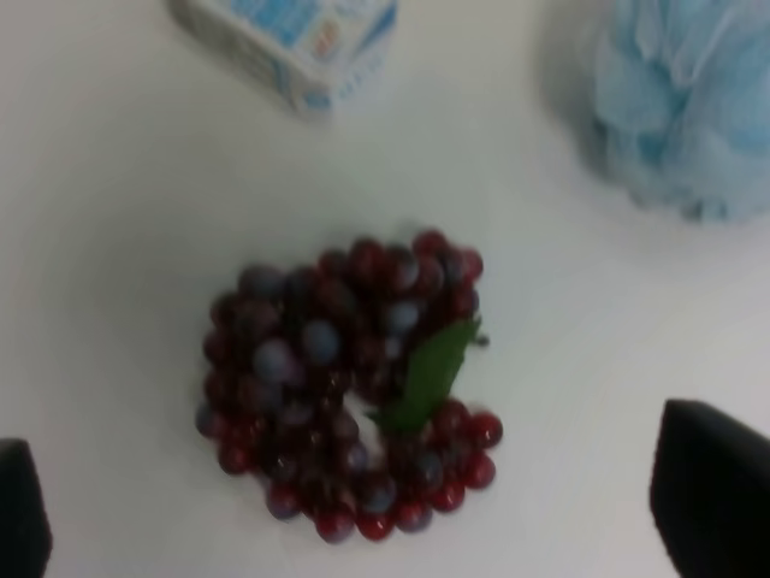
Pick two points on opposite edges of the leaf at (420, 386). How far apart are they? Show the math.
Actual size ≈ 6.0 cm
Edge pixels: (391, 430), (466, 322)
Apparent size = √((466 − 391)² + (430 − 322)²) = 131 px
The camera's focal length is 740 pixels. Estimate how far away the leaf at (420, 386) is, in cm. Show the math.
Distance = focal length × actual size ÷ apparent size = 740 × 6.0 ÷ 131 = 33.9 cm
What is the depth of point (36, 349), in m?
0.37
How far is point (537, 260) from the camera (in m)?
0.39
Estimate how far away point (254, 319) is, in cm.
30.4
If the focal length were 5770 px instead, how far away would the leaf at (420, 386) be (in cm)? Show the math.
Distance = focal length × actual size ÷ apparent size = 5770 × 6.0 ÷ 131 = 264.3 cm
